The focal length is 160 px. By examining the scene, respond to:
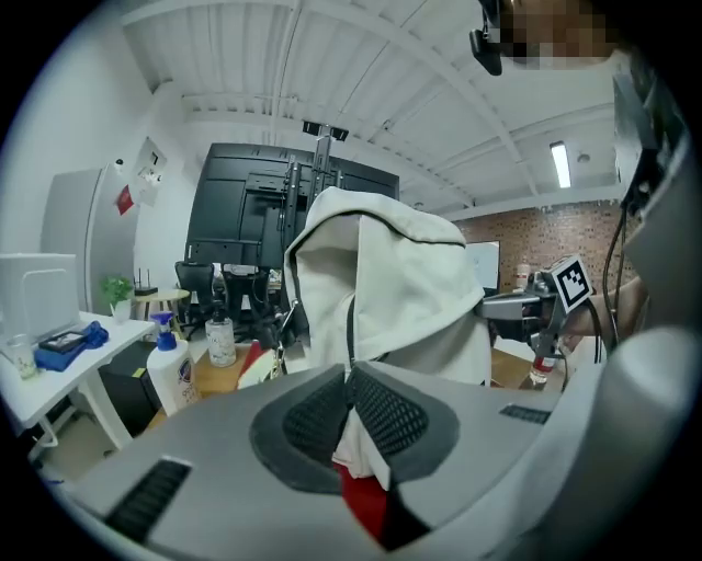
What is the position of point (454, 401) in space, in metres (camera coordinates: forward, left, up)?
(0.049, -0.040, -0.048)

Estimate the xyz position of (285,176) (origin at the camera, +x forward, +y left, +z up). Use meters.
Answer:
(0.703, 0.320, 0.491)

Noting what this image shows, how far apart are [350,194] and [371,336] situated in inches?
6.10

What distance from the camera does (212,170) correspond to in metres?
0.655

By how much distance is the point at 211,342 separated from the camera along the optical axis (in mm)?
316

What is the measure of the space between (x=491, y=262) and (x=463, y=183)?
1.910 meters

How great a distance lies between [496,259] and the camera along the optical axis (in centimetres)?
289.8

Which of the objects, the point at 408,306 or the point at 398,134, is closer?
the point at 408,306

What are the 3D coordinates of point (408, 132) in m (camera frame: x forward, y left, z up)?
(1.925, -0.850, 2.175)

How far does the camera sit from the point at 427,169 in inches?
112.56

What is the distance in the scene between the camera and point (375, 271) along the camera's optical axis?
0.146m

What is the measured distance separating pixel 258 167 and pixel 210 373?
0.955 m

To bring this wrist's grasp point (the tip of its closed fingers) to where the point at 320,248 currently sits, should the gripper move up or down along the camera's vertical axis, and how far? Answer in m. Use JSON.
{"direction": "up", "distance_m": 0.084}

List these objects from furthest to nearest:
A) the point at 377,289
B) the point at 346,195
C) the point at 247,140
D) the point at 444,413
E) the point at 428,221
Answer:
1. the point at 247,140
2. the point at 428,221
3. the point at 346,195
4. the point at 377,289
5. the point at 444,413

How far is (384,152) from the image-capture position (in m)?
2.425

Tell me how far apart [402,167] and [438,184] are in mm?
1068

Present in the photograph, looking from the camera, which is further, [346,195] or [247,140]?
[247,140]

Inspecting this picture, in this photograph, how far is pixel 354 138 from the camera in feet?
7.079

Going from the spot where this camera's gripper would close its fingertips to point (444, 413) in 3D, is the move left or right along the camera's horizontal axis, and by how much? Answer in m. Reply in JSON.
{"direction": "right", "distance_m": 0.024}

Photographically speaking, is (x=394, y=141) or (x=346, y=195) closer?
(x=346, y=195)

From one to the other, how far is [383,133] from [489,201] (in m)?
3.693

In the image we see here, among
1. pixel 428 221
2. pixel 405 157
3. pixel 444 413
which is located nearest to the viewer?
pixel 444 413

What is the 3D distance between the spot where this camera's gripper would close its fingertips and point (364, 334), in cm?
2.7

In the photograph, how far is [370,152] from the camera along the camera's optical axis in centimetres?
232.3

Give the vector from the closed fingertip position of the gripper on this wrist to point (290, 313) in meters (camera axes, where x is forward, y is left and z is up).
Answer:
(0.036, 0.064, 0.020)

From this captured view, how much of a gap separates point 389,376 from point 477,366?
0.219 metres

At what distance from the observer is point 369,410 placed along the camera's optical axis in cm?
7.9
